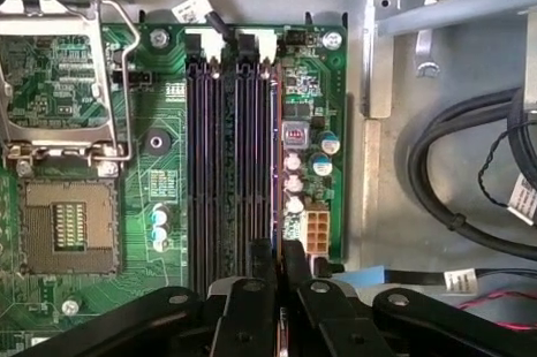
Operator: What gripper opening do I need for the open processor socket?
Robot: 0.04 m
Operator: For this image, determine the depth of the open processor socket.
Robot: 0.20 m
